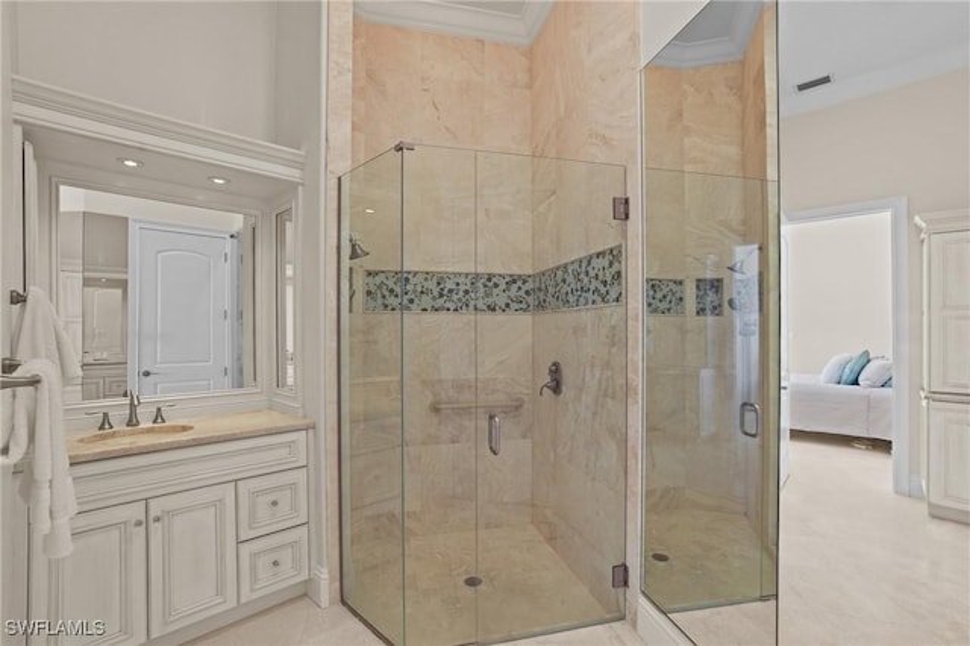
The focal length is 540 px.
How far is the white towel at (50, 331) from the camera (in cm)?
160.7
